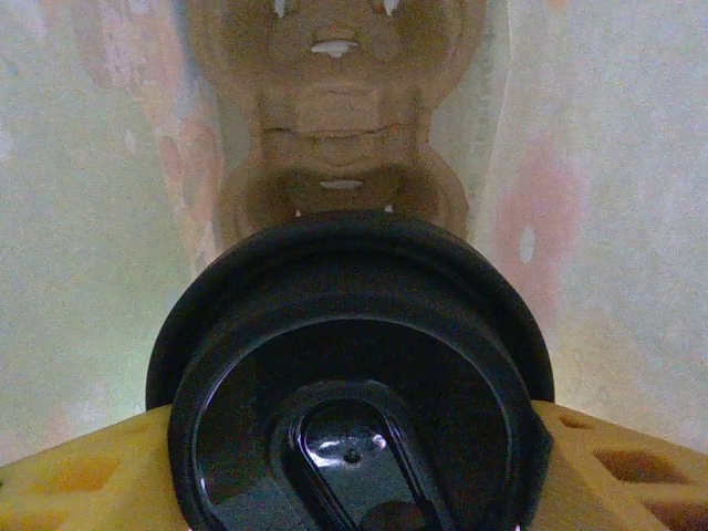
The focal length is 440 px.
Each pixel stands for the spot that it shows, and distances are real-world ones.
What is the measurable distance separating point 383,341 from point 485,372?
0.018 metres

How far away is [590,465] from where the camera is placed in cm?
6.6

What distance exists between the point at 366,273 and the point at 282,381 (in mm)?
24

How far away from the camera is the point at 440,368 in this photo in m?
0.076

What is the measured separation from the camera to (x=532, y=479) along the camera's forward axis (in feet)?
0.270

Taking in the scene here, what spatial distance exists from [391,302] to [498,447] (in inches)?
1.38

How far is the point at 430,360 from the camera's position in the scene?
76 mm

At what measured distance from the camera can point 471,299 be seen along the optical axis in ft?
0.287

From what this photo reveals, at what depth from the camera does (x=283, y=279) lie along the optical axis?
79mm

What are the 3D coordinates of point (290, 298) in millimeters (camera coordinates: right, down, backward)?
(-10, 5, -71)

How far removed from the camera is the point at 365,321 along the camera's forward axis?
0.074 metres

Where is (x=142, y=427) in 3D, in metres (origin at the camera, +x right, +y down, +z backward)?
(-0.038, 0.030, -0.080)

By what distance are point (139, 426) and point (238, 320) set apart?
0.101 feet

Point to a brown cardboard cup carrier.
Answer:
(339, 123)

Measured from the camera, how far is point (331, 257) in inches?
3.31
